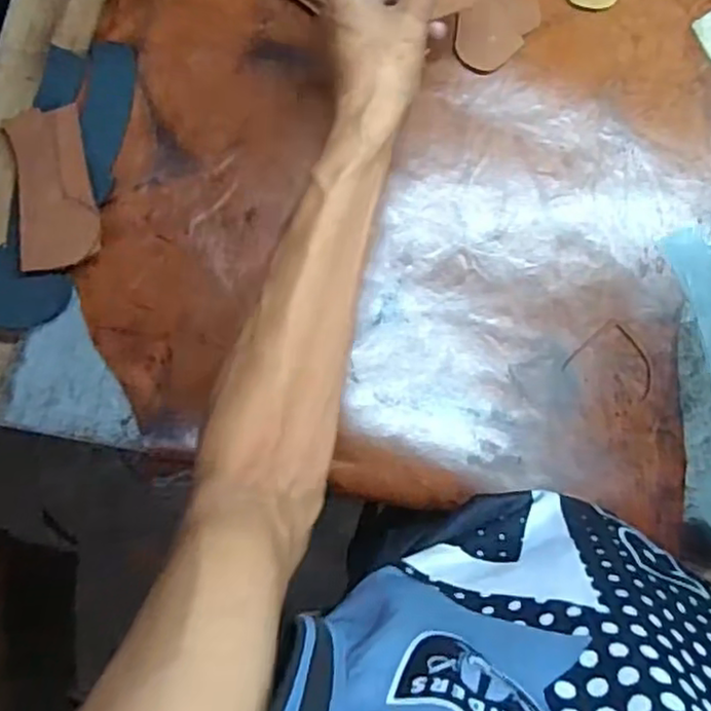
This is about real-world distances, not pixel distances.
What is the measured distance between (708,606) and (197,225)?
16.76 inches

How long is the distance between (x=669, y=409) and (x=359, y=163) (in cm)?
31.0

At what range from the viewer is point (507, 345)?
0.51m

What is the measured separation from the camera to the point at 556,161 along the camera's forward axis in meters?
0.51

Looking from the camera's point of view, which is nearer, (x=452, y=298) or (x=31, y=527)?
(x=452, y=298)

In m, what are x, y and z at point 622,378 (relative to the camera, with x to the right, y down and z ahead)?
(0.208, 0.017, 0.505)

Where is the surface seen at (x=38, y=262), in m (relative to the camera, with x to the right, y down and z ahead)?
(-0.216, -0.068, 0.494)

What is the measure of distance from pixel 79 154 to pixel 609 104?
0.41 m

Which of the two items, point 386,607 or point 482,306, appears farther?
point 482,306

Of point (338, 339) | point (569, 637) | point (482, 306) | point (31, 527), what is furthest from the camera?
point (31, 527)

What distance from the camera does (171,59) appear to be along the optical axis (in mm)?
512

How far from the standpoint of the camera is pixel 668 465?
0.51m

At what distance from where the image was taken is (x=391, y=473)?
0.49 meters

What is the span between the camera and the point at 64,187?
0.50m

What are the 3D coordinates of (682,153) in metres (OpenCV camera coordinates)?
(0.270, -0.166, 0.507)

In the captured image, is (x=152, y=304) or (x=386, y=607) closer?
(x=386, y=607)

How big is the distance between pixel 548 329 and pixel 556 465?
0.334ft

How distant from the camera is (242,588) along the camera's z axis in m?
0.30

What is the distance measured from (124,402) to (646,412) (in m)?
0.39

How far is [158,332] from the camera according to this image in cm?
51.1

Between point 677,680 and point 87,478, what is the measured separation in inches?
52.10

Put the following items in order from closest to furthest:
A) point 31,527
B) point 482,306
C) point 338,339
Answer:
point 338,339 < point 482,306 < point 31,527

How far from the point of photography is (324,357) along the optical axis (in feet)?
1.30
